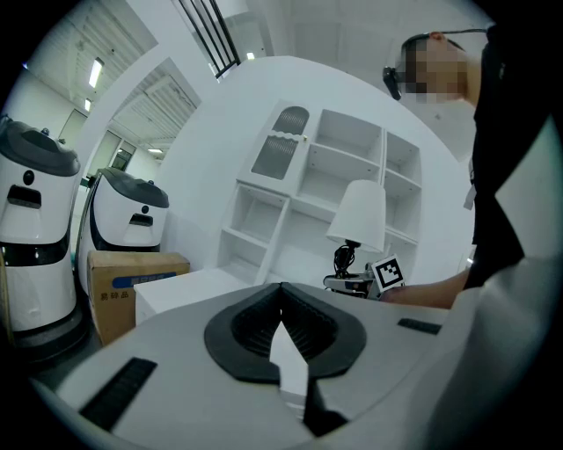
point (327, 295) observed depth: 8.4 cm
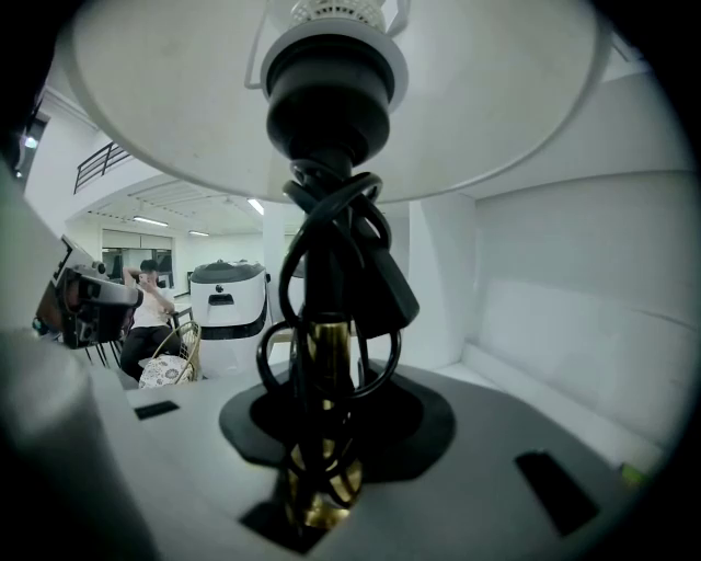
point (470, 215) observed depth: 39.6 cm
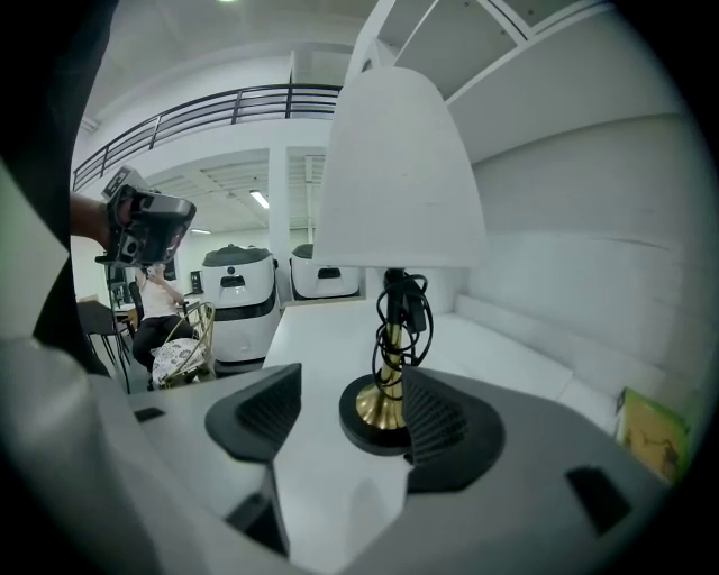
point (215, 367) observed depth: 97.3 cm
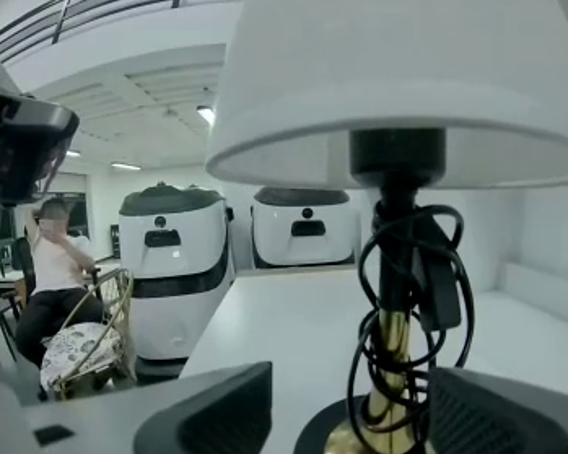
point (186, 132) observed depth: 420.0 cm
